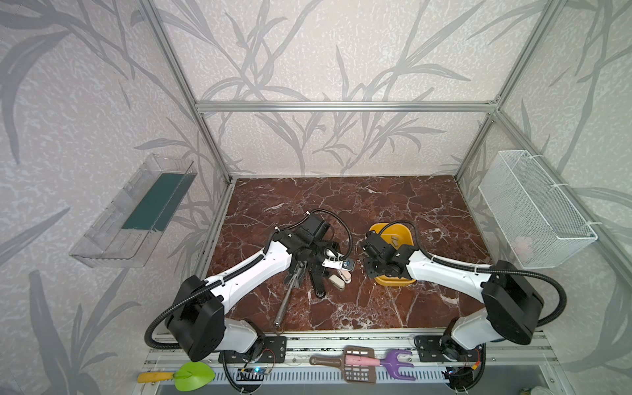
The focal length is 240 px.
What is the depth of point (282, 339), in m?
0.768
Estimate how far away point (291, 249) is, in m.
0.563
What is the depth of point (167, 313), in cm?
39.4
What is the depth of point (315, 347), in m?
0.771
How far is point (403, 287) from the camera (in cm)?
88.7
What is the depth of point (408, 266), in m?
0.594
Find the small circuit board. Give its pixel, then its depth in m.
(243, 374), 0.740 m
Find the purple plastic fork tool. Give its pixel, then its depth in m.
(393, 363), 0.714 m
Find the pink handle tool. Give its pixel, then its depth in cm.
(349, 359), 70.7 cm
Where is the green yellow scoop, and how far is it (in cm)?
(191, 376), 69.3 cm
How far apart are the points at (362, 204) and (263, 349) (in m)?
0.677
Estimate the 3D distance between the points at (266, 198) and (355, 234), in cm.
45.9
